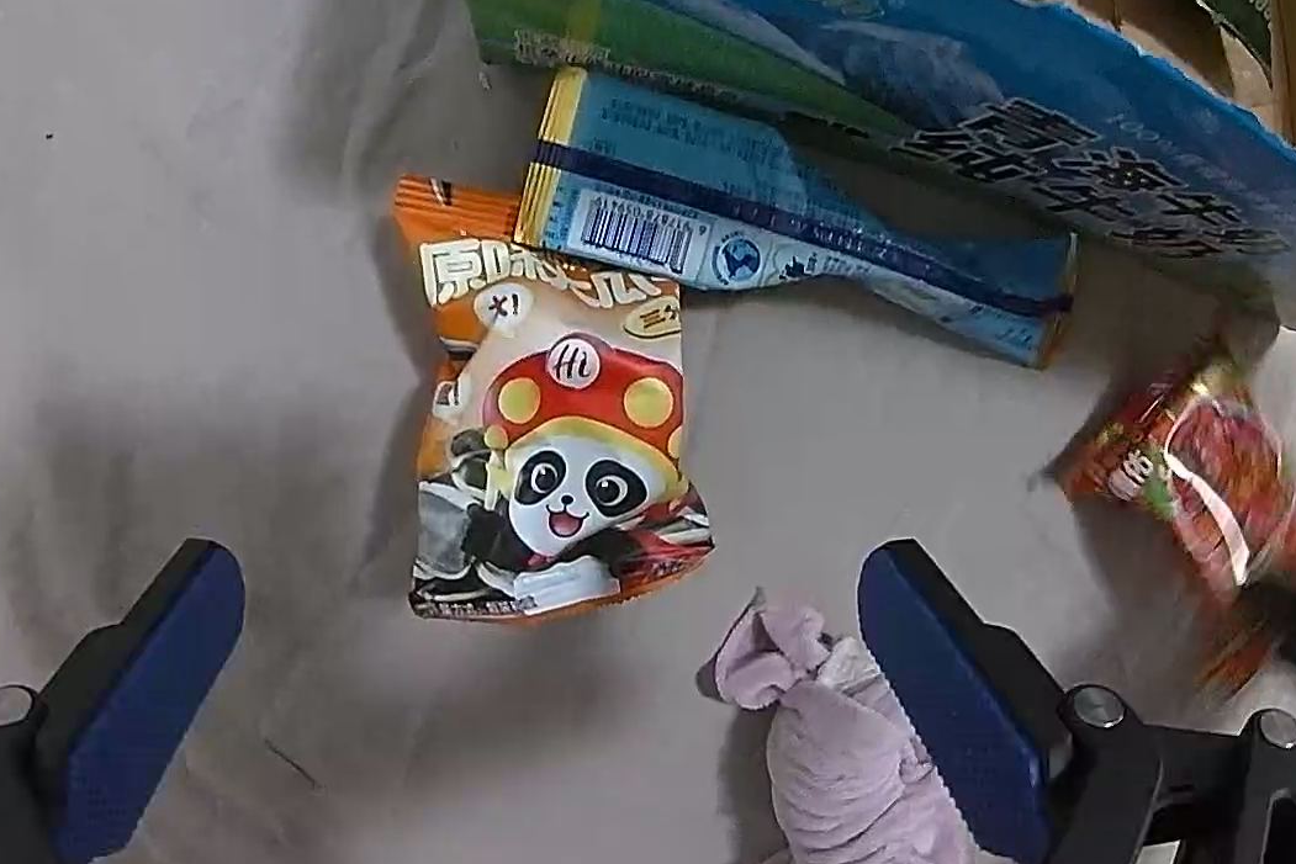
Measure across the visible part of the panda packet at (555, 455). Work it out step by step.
Actual size ~ 9.1 cm
Endpoints: (547, 254), (562, 613)
Size in pixels = sqrt((562 - 547)**2 + (613 - 254)**2) = 359 px
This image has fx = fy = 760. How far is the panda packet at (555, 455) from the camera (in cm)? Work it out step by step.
Depth = focal length * actual size / size in pixels = 760 * 9.1 / 359 = 19.3 cm
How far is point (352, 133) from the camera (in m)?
0.224
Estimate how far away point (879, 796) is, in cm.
18.6
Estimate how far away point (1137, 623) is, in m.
0.212
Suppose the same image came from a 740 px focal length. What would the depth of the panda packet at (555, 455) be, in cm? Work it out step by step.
Depth = focal length * actual size / size in pixels = 740 * 9.1 / 359 = 18.8 cm
